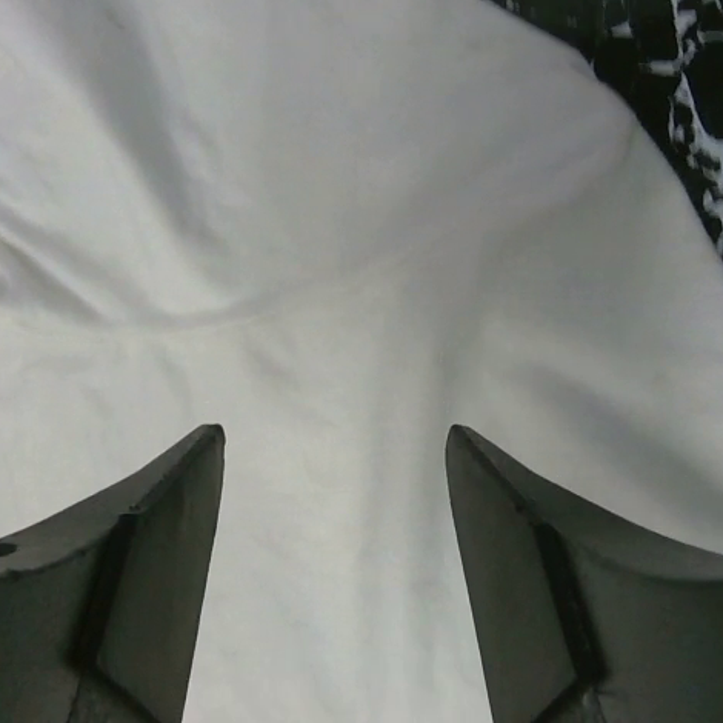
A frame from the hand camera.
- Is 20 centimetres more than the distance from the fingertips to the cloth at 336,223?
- Yep.
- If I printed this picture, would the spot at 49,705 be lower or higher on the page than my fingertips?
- Lower.
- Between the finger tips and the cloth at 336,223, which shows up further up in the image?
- The cloth at 336,223.
